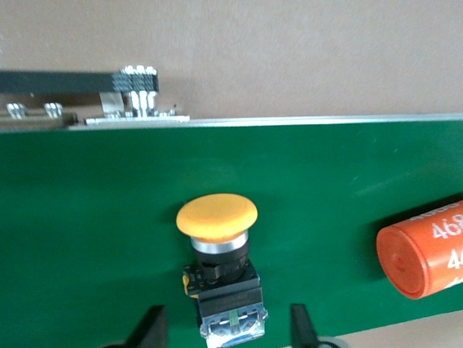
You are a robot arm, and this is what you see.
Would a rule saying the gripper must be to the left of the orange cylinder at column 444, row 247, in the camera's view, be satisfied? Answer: yes
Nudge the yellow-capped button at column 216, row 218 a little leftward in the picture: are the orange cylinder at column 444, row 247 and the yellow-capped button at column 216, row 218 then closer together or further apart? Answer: further apart
